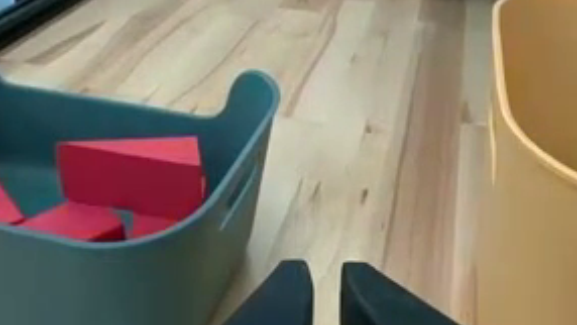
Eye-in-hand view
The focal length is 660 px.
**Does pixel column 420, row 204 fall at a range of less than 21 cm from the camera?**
no

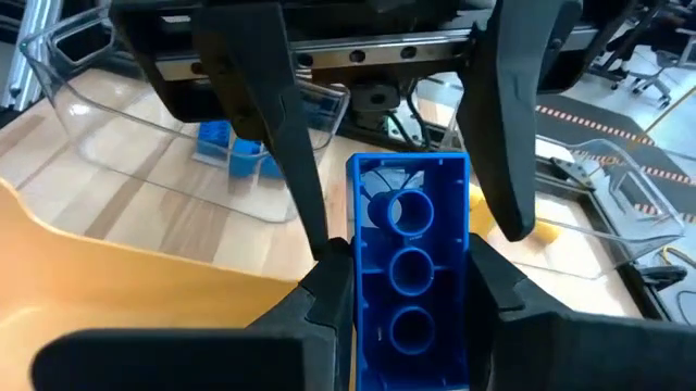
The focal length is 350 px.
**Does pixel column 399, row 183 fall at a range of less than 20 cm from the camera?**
yes

